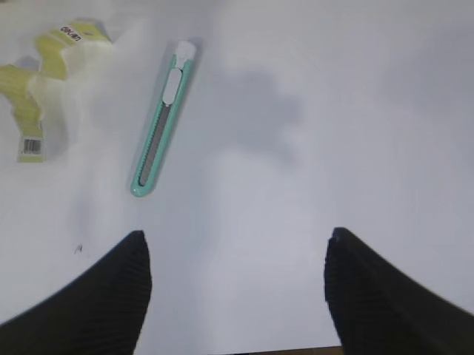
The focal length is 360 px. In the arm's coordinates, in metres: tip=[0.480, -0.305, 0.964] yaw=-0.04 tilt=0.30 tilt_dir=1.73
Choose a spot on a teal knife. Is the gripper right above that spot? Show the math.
Teal knife: pixel (164, 119)
Where the gripper would land: (243, 167)
Offset right in the picture ≈ -0.063 m
Offset up in the picture ≈ 0.038 m
Picture right, in the arm's axes = (cos(yaw), sin(yaw)) = (cos(-0.04), sin(-0.04)) = (0.999, -0.040)
Picture up, in the arm's axes = (-sin(yaw), cos(yaw)) = (0.040, 0.999)
Move = offset right · picture right + offset up · picture up = -0.063 · (0.999, -0.040) + 0.038 · (0.040, 0.999) = (-0.061, 0.040) m
Target = tip + move = (0.480, -0.305) + (-0.061, 0.040) = (0.419, -0.265) m
Length of the move = √((-0.061)² + 0.040²) = 0.073 m
Lined up (within 0.02 m)? 0.073 ≥ 0.02, so no
